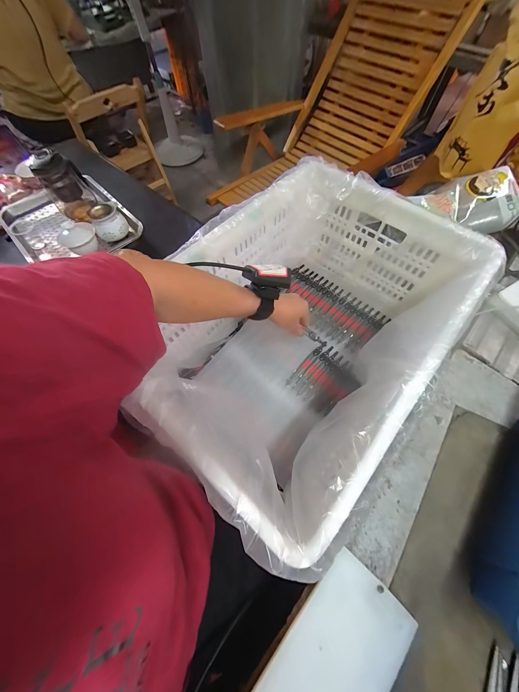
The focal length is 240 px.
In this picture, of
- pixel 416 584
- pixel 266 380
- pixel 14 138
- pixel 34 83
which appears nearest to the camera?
pixel 416 584

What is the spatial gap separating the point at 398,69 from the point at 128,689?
164.2 centimetres

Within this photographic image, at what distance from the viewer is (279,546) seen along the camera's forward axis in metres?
0.198

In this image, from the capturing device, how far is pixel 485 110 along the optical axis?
593mm

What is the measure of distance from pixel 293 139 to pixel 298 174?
3.092 feet

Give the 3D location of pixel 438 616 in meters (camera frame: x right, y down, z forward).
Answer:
(0.185, 0.280, 0.250)

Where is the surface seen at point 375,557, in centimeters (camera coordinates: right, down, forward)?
(13.0, 23.7, 27.2)

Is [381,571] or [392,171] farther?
[392,171]

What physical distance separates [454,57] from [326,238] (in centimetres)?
117.4

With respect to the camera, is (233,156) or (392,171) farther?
(233,156)

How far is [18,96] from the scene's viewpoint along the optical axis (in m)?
1.086

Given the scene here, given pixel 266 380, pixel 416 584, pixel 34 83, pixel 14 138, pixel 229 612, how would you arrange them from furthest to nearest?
pixel 14 138 > pixel 34 83 > pixel 266 380 > pixel 229 612 > pixel 416 584

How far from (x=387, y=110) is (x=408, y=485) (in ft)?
4.387

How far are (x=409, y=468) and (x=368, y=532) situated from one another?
0.307ft

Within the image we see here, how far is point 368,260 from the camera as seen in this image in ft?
1.616

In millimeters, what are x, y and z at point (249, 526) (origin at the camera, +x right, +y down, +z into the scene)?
(-9, 153, 206)

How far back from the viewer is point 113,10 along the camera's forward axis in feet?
4.343

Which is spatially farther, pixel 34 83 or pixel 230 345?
pixel 34 83

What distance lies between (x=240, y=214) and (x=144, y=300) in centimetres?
24.4

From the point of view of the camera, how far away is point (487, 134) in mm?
612

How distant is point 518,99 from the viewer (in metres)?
0.550

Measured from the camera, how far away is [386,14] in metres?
0.899

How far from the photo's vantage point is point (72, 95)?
1117 millimetres
